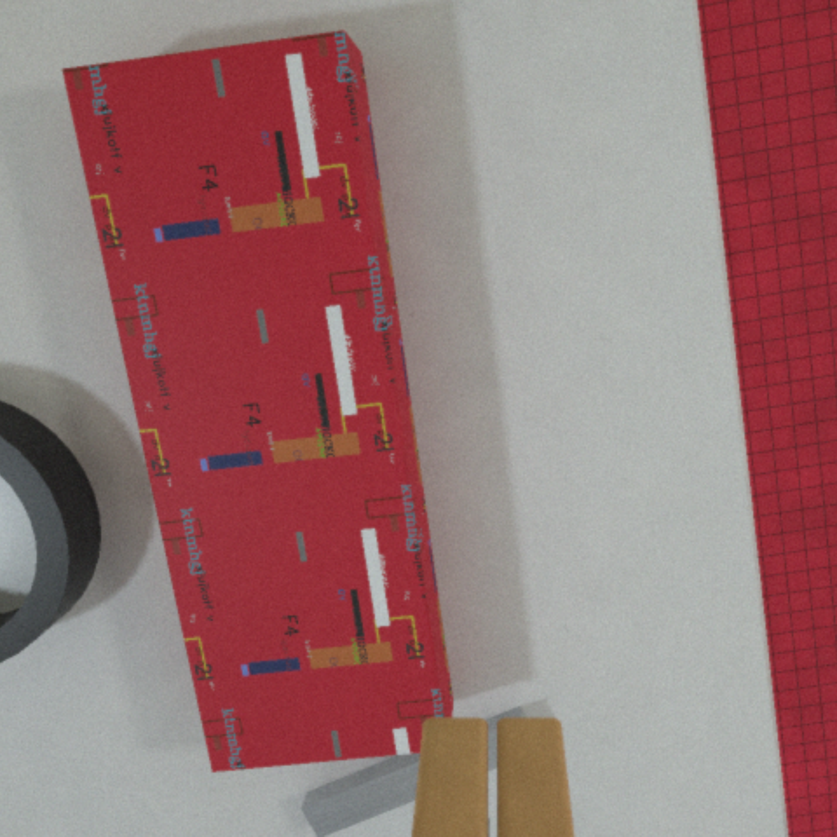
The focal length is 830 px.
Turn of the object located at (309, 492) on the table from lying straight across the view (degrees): 82
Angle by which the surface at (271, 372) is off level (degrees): 0
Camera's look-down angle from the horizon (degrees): 76
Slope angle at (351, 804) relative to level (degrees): 0
